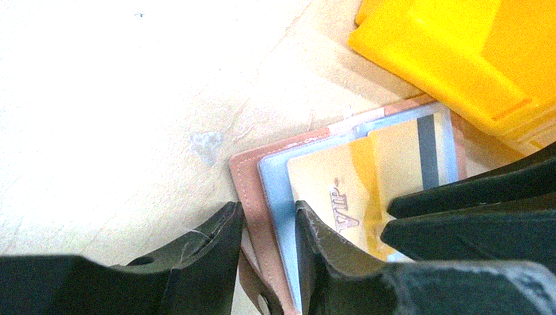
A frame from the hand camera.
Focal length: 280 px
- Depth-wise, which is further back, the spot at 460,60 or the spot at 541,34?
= spot at 541,34
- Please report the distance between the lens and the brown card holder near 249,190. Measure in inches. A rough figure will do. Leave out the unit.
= 6
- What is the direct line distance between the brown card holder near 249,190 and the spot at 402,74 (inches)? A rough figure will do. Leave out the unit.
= 4
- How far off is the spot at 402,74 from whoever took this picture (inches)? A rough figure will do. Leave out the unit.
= 6
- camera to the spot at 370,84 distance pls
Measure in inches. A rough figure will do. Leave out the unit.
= 7
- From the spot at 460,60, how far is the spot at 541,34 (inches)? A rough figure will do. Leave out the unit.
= 3
